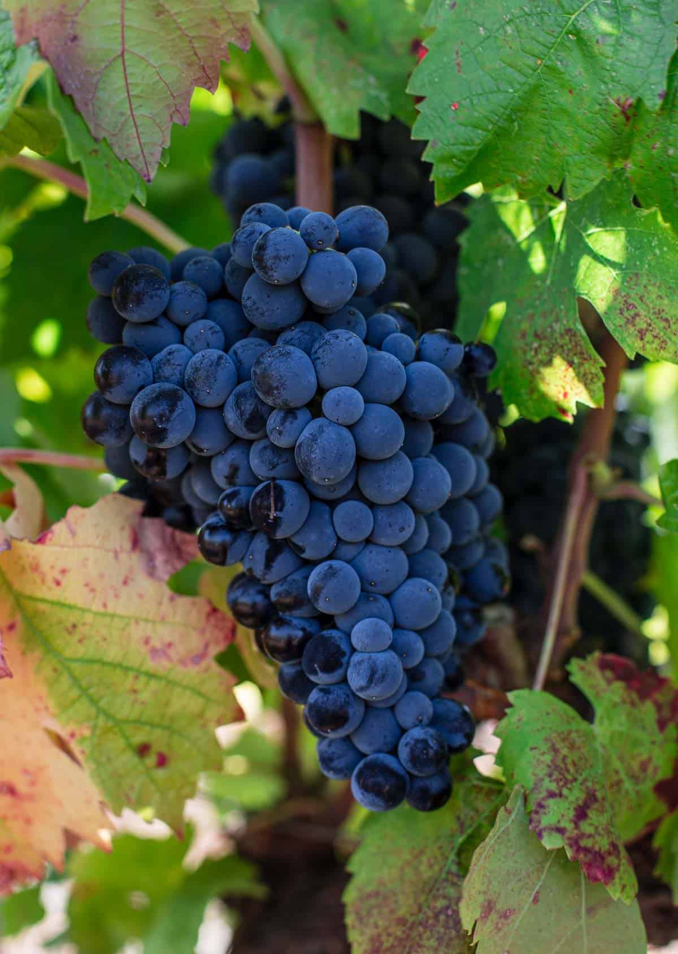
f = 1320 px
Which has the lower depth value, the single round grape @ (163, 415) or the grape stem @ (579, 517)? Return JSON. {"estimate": "single round grape"}
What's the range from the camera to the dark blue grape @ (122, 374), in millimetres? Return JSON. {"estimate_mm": 333}
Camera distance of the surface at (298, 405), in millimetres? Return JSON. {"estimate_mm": 320}
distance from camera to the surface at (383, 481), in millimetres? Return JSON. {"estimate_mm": 326}
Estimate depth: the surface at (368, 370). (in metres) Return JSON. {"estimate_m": 0.327}
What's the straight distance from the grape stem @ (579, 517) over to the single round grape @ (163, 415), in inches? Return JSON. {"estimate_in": 7.1}
